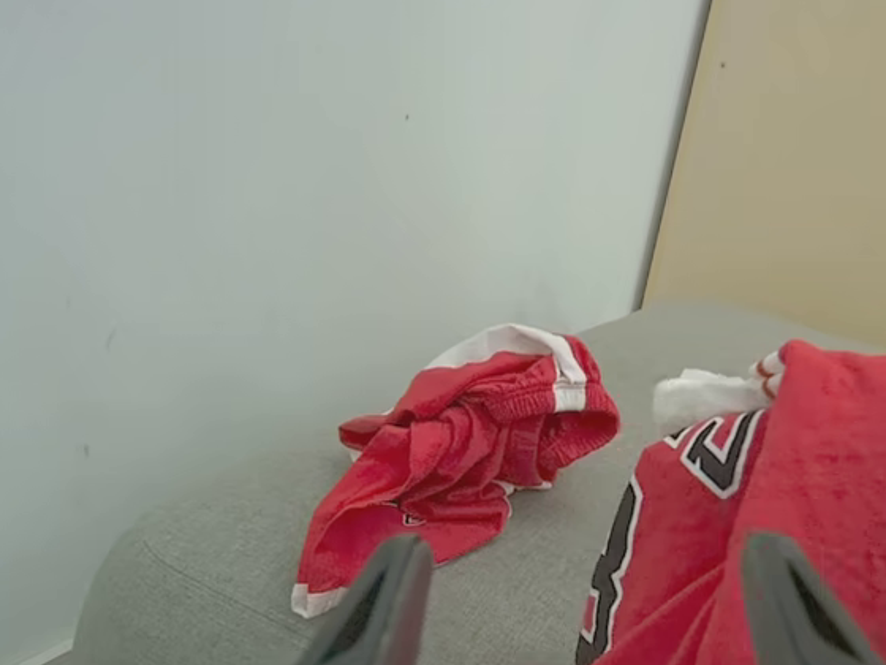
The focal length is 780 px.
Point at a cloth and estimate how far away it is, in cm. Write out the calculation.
Location: (499, 415)
Endpoints: (300, 564), (590, 358)
Size in the image = sqrt((590 - 300)^2 + (564 - 358)^2) = 356 px
Physical size: about 19.4 cm
Distance = focal length * physical size / size in the image = 780 * 19.4 / 356 = 42.5 cm
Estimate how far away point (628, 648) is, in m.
0.225
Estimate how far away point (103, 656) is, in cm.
45.3
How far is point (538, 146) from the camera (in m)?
1.109
